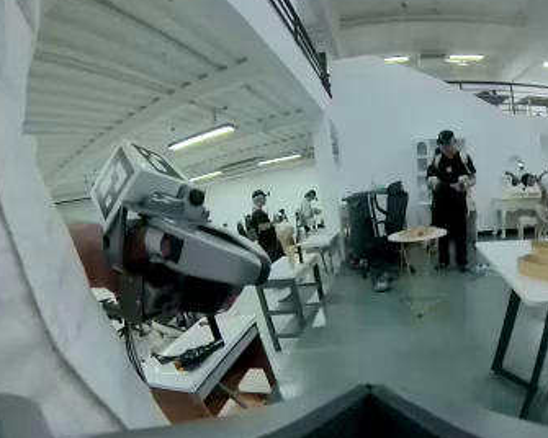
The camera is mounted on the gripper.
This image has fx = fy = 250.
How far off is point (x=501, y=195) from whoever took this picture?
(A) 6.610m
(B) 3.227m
B
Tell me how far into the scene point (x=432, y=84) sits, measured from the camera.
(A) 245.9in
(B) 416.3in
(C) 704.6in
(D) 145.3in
D
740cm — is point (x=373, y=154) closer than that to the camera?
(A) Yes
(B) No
A
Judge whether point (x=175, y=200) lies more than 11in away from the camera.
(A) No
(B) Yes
A
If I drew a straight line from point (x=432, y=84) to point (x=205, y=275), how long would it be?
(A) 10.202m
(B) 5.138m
B
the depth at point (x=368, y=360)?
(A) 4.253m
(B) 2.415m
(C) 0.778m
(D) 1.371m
D
